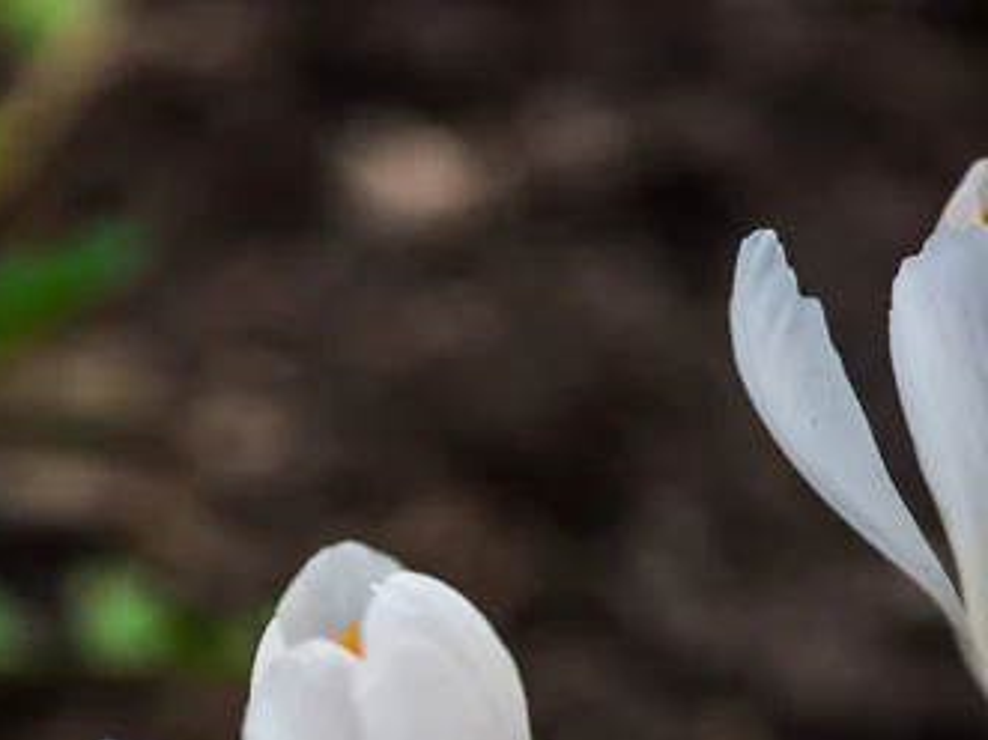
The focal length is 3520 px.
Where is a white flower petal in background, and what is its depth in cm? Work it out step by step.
Position in the image: (822, 413)
Edge pixels: (738, 258), (956, 625)
Apparent size = √((956 − 738)² + (625 − 258)²) = 427 px
Physical size ≈ 2.8 cm
Depth = focal length × physical size / apparent size = 3520 × 2.8 / 427 = 23.1 cm
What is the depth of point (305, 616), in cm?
24.1
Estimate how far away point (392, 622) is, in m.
0.22
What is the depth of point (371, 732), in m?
0.22
